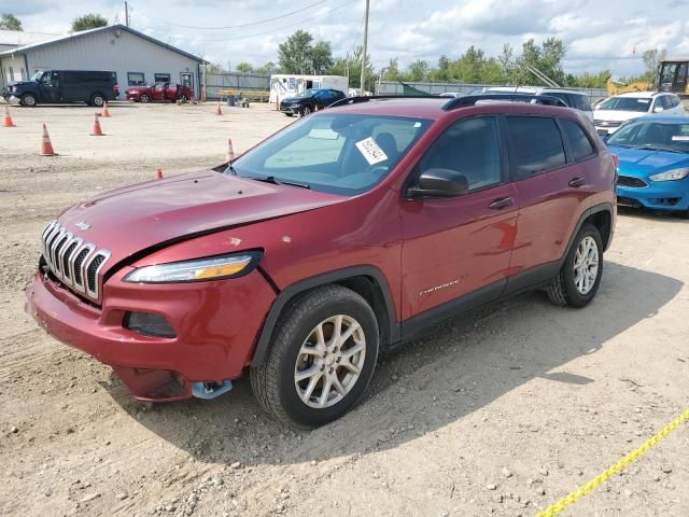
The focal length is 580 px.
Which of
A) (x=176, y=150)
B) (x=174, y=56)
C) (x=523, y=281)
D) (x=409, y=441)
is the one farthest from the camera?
(x=174, y=56)

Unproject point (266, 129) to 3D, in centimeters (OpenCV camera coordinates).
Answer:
(-311, -513, 2327)

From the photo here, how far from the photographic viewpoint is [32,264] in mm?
5738

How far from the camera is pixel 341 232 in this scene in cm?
314

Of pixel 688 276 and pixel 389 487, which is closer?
pixel 389 487

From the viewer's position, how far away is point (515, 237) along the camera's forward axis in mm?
4242

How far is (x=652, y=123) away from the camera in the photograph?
10.1 m

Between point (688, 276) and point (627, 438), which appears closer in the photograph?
point (627, 438)

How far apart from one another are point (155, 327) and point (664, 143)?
943 cm

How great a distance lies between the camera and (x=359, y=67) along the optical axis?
7806cm

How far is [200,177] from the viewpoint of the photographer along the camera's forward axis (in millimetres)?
4094

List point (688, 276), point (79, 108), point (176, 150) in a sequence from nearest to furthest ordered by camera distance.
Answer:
point (688, 276)
point (176, 150)
point (79, 108)

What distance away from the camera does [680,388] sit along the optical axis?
12.8 feet

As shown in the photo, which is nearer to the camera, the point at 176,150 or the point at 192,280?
the point at 192,280

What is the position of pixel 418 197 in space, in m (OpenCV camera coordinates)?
(0.44, -0.37, 3.50)

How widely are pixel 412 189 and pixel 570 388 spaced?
5.57 feet

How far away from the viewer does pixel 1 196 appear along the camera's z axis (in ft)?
28.8

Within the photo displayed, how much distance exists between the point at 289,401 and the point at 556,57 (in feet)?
232

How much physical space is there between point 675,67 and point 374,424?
32.2 meters

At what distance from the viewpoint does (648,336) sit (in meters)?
4.71

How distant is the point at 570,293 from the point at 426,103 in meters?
2.14

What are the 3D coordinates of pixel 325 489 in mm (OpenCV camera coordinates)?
(-91, 1112, 2811)

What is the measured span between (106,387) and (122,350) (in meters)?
1.04
